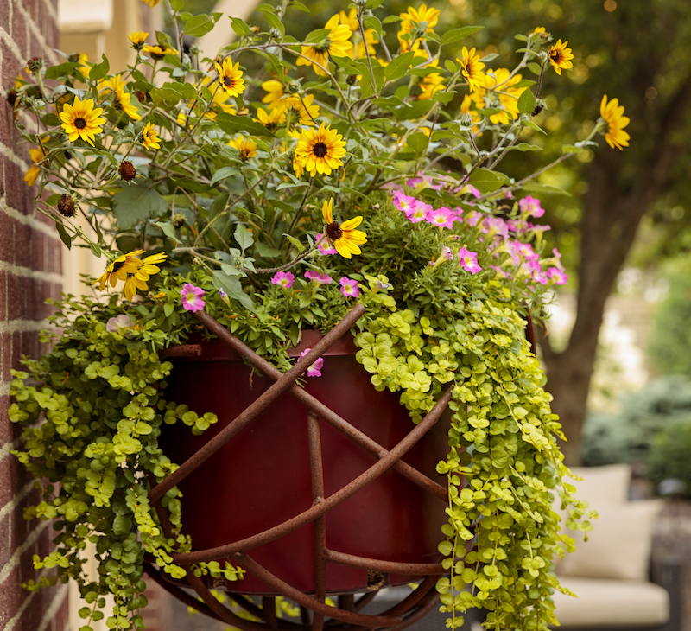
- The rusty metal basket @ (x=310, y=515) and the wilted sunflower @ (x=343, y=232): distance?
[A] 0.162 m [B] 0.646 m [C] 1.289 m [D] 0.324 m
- [D] 0.324 m
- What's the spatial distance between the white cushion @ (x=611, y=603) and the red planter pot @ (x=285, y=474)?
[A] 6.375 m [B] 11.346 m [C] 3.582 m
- [C] 3.582 m
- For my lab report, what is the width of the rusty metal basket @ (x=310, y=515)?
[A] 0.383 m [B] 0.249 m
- [A] 0.383 m
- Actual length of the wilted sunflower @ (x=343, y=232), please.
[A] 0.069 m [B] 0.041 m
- [A] 0.069 m
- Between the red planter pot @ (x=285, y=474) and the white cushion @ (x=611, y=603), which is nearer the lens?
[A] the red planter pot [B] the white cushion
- [A] the red planter pot
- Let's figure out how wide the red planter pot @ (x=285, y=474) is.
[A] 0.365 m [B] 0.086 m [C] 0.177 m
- [A] 0.365 m
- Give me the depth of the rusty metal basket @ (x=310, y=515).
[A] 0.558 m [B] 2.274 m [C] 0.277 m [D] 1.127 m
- [D] 1.127 m
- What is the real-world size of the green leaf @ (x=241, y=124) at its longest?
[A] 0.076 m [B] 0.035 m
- [A] 0.076 m
